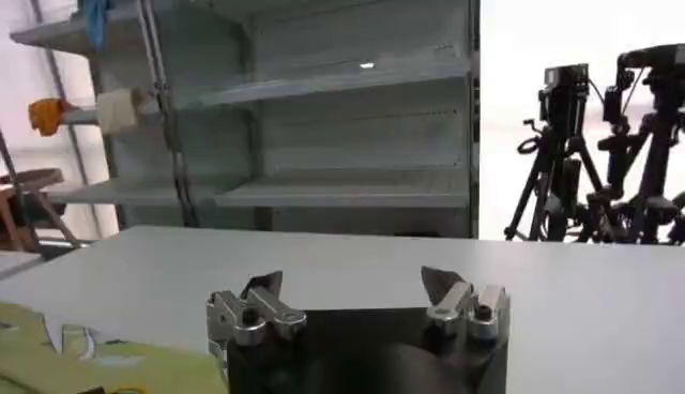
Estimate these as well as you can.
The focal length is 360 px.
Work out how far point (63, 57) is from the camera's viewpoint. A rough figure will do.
The camera is 2.17 m from point (63, 57).

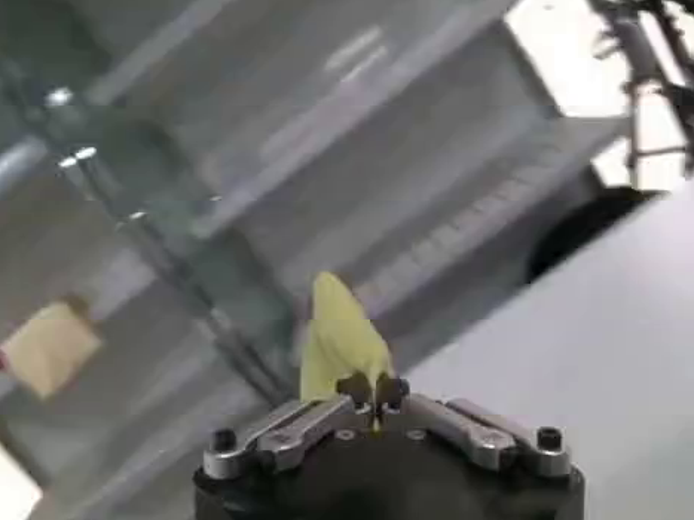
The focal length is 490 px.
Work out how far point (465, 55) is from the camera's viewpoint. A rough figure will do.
The camera is 1.33 m from point (465, 55).

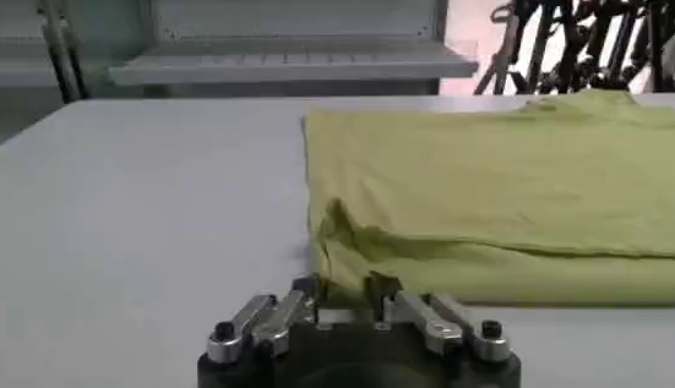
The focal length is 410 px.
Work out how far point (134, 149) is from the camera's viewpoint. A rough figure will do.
The camera is 0.39 m from point (134, 149).

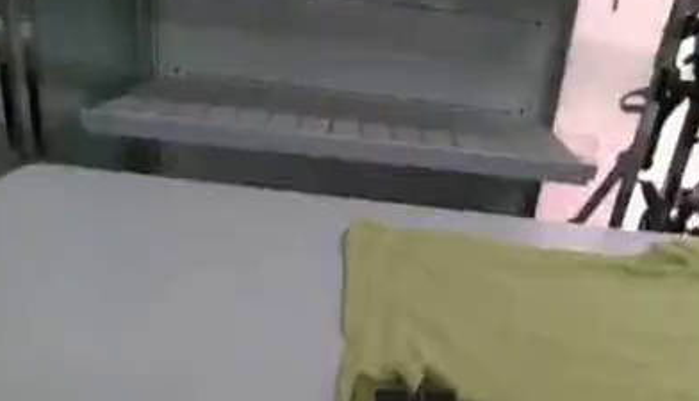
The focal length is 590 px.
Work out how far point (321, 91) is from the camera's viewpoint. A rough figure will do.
The camera is 1.36 m from point (321, 91).

